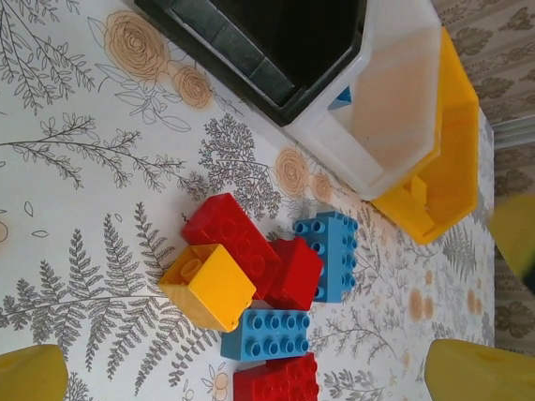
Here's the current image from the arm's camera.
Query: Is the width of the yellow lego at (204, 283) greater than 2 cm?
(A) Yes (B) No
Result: (A)
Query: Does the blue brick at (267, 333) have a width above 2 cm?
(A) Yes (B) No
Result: (A)
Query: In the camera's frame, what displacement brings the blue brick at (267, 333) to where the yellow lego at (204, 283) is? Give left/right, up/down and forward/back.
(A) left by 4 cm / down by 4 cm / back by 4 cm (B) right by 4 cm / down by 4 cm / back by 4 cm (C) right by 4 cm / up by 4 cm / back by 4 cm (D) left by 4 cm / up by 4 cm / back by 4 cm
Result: (D)
